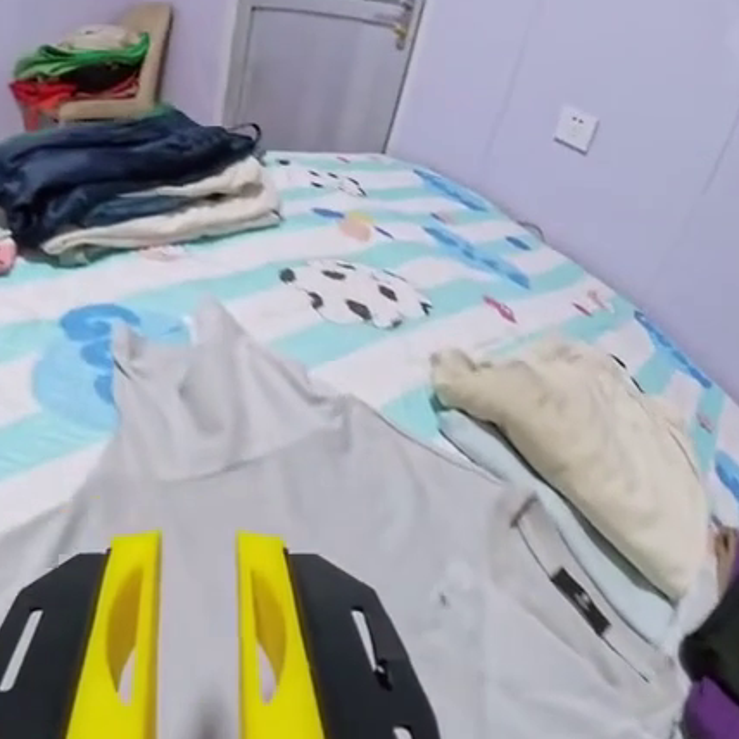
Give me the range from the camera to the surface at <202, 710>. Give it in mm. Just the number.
218
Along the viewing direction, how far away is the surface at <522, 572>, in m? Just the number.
0.407
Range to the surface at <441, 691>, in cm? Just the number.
28.8
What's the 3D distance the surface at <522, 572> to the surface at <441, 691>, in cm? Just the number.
15.0
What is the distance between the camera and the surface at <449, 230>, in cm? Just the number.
115.7
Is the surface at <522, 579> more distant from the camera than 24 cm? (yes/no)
yes
